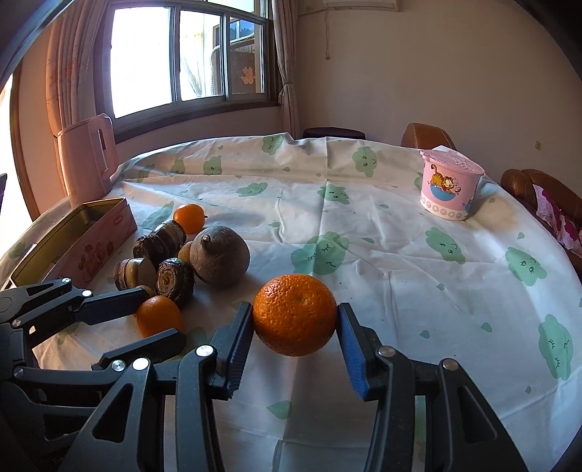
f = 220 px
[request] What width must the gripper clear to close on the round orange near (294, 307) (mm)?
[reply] 42 mm
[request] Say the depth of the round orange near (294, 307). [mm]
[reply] 103 mm
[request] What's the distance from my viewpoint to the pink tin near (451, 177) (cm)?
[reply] 23.0 cm
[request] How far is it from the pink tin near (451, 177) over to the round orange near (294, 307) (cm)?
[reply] 27.3 cm
